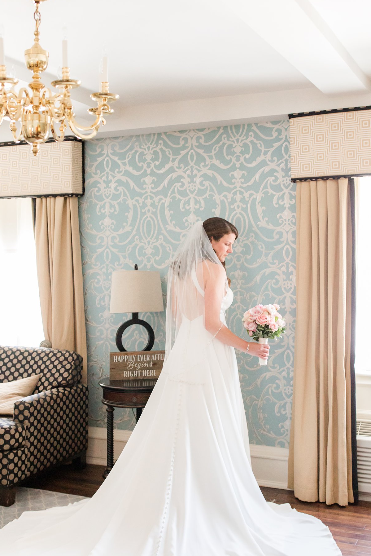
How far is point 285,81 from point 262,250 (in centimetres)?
115

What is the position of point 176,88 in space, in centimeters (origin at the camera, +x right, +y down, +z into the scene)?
(-6, -129, 398)

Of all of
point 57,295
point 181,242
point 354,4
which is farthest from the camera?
point 57,295

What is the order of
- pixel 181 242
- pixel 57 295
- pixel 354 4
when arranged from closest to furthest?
1. pixel 354 4
2. pixel 181 242
3. pixel 57 295

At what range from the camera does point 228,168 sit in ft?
14.1

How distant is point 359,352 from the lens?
13.5 feet

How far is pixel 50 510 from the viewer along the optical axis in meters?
3.45

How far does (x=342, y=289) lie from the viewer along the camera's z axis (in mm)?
3795

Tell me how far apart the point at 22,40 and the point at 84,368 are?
251 cm

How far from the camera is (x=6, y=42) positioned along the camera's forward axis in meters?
3.25

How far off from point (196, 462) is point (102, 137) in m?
2.80

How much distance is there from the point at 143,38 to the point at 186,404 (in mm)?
1978

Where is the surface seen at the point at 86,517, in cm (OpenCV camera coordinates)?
(-54, 131, 311)

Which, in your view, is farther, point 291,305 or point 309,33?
point 291,305

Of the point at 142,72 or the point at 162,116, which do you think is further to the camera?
the point at 162,116

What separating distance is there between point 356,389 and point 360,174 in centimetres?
149

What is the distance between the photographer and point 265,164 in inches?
164

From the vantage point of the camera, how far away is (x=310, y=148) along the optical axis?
12.8 feet

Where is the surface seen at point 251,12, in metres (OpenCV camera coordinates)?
(0.28, -1.11, 2.45)

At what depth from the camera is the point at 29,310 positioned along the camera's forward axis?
203 inches

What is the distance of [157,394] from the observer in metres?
3.30

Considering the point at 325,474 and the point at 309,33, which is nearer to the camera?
the point at 309,33

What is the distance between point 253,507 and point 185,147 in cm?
264
